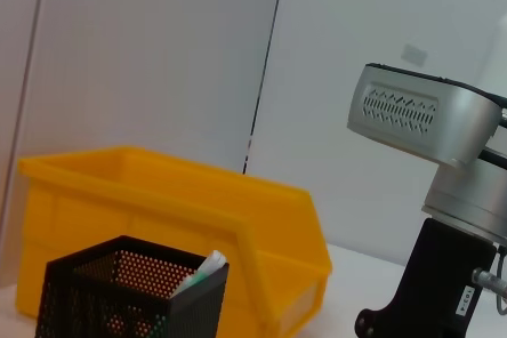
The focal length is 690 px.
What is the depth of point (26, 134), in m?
0.555
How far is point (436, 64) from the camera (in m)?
0.864
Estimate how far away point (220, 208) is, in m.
0.610
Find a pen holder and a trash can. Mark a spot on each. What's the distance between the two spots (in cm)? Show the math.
Pen holder: at (126, 315), depth ≈ 34.3 cm
Trash can: at (171, 208), depth ≈ 47.9 cm
Gap in the image plane ≈ 3.5 cm
Depth gap = 47.9 - 34.3 = 13.6 cm
Straight-line distance = sqrt(gap in the image plane^2 + depth gap^2) = sqrt(3.5^2 + 13.6^2) = 14.0 cm
